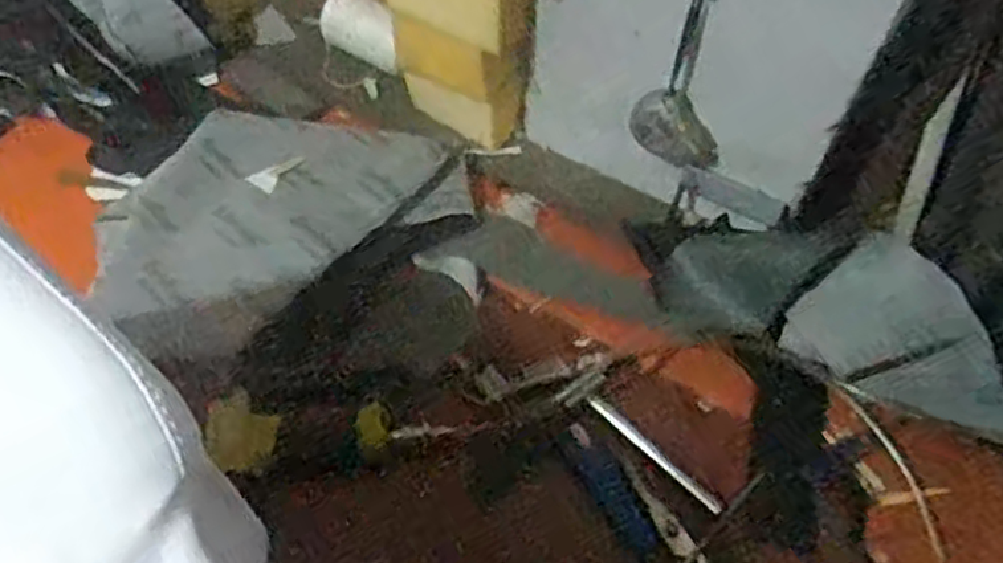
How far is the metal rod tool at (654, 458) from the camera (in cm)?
82.9
